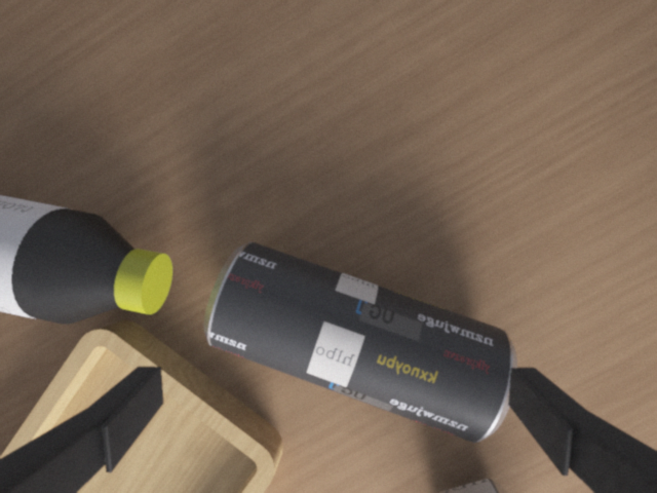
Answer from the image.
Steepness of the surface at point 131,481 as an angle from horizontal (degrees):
0
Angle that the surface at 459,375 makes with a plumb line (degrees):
78
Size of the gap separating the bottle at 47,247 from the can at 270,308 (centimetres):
3.1
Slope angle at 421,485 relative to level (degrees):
0
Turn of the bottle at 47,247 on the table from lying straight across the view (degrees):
11
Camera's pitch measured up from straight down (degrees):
5
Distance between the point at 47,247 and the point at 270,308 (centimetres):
10.1
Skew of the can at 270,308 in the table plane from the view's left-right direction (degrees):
19
